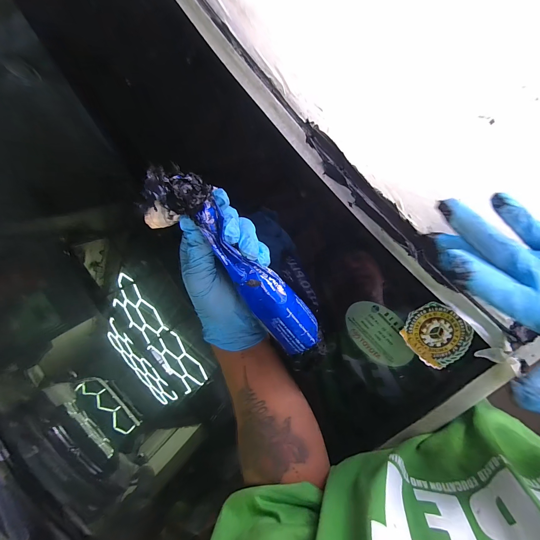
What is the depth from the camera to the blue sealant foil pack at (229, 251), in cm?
23.2
